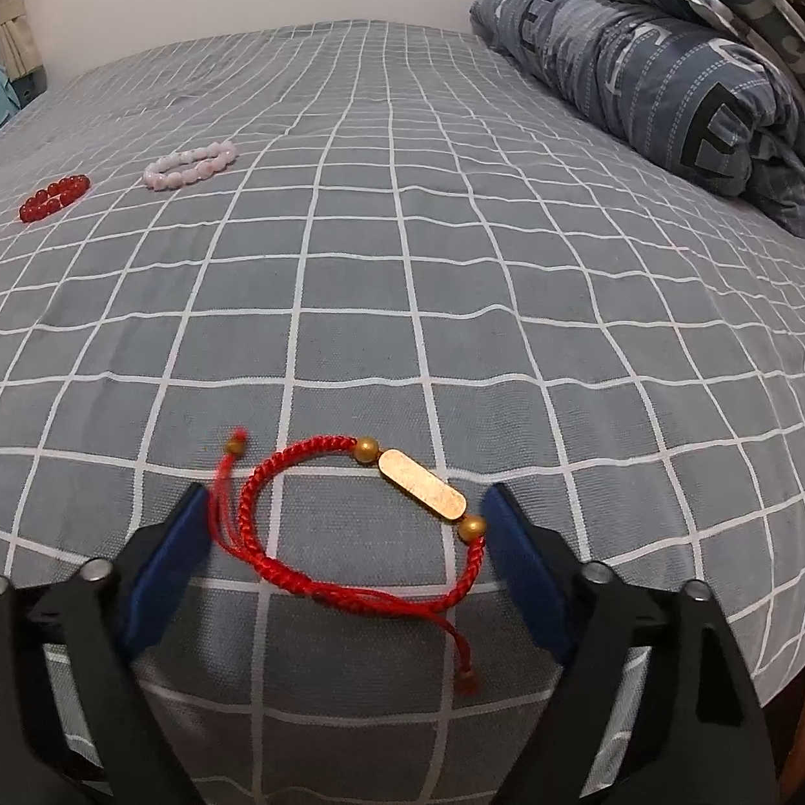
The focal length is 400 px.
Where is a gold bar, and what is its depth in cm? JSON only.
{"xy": [397, 465], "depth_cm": 11.2}
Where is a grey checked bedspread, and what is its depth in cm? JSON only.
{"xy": [422, 258], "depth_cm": 18.6}
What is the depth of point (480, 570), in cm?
9.7
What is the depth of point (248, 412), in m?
0.133
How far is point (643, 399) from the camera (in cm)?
13.5
